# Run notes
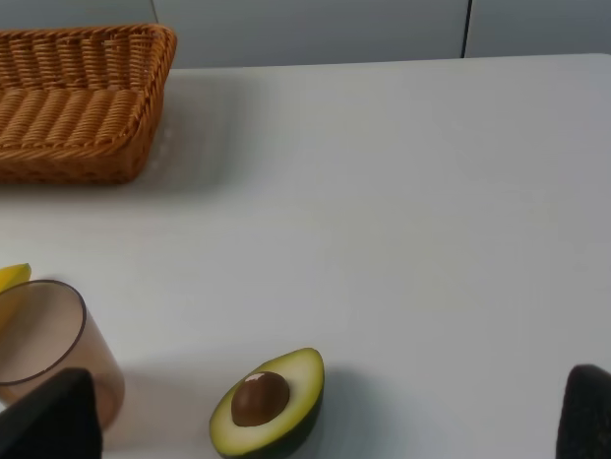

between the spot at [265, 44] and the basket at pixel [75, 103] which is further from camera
The spot at [265, 44] is the farther one.
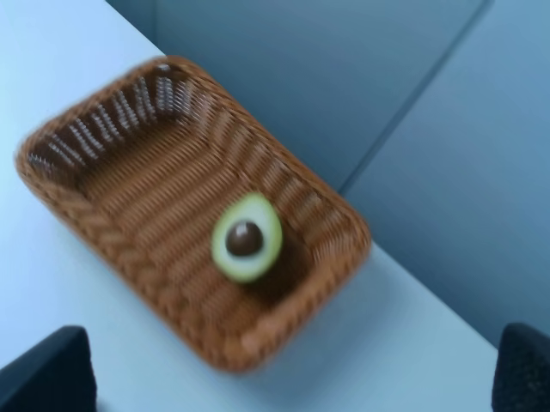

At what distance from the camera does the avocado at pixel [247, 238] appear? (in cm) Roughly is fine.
It's roughly 46 cm from the lens.
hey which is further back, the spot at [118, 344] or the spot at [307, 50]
The spot at [307, 50] is further away.
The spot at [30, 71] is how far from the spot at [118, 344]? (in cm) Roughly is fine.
~30 cm
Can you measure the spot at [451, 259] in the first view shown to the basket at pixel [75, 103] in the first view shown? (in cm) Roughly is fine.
It's about 40 cm.
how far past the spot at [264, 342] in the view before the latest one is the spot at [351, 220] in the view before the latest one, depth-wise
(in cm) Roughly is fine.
Something like 8 cm.
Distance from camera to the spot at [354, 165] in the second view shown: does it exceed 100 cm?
no
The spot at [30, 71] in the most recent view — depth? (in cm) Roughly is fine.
Roughly 55 cm from the viewpoint.
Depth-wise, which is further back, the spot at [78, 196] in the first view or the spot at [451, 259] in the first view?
My answer is the spot at [78, 196] in the first view.
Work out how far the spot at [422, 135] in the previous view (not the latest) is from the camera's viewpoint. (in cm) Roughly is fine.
Estimated at 57 cm.
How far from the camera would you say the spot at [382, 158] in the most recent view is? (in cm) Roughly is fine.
Depth: 63 cm.
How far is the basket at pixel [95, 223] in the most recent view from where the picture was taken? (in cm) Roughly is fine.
Somewhere near 45 cm.
